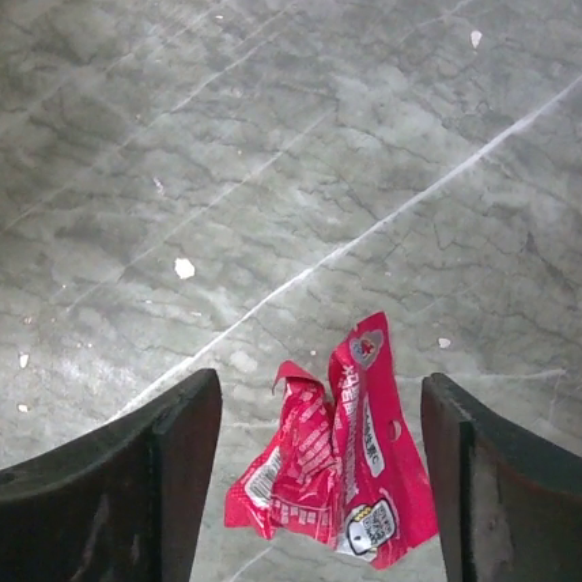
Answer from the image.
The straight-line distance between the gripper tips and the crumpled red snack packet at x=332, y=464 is 0.031 m.
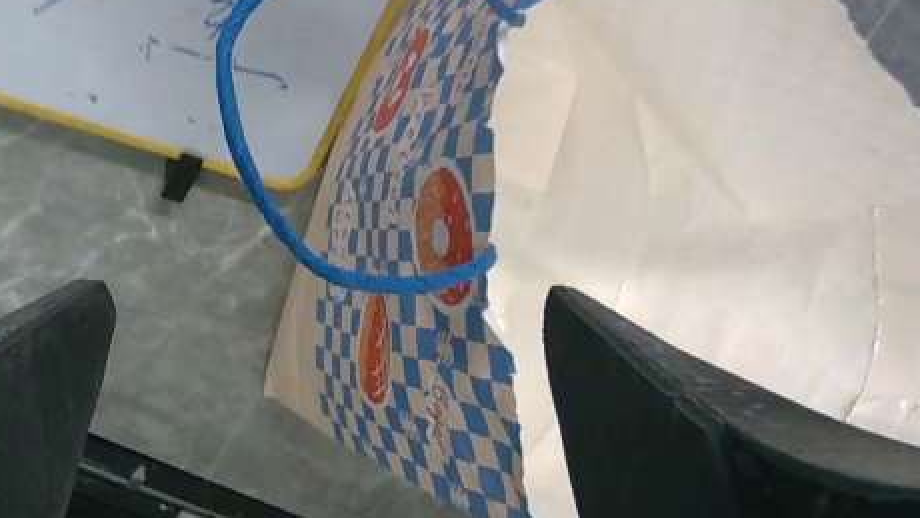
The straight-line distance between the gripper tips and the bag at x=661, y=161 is 0.383 m.
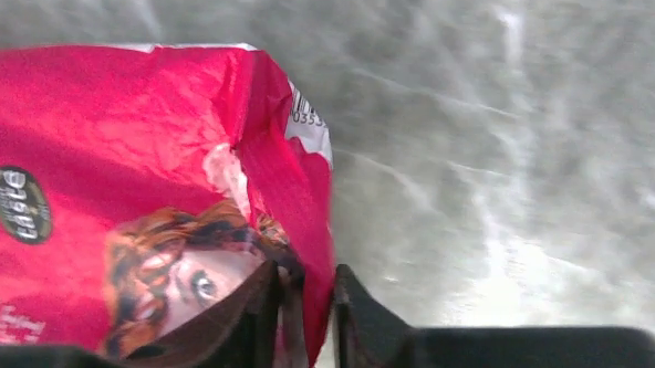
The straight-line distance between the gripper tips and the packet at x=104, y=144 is 0.086 m.
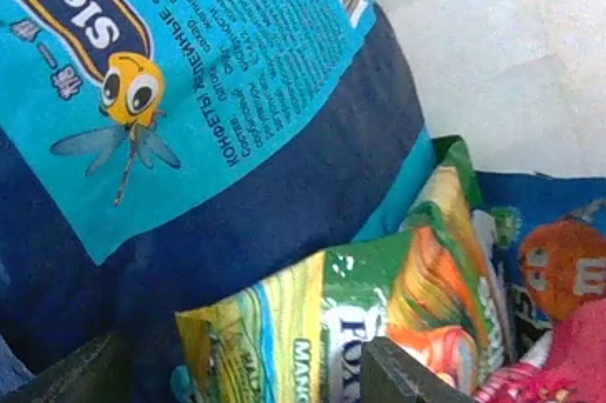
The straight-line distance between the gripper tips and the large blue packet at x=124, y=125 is 0.057 m.
